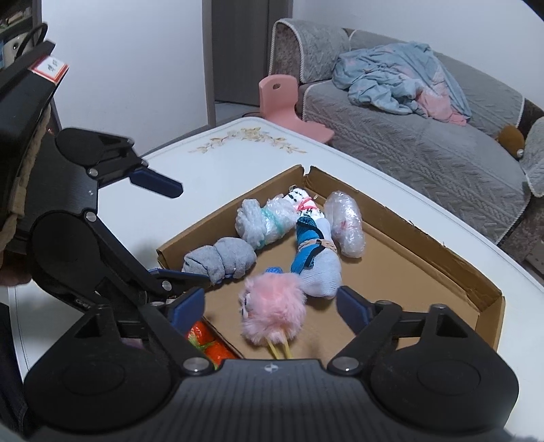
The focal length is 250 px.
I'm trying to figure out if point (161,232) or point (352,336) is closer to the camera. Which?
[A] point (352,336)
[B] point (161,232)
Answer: [A] point (352,336)
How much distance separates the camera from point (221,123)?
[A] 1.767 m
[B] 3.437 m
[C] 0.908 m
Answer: [A] 1.767 m
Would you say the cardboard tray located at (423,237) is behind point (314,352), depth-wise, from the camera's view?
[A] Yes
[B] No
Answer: [A] Yes
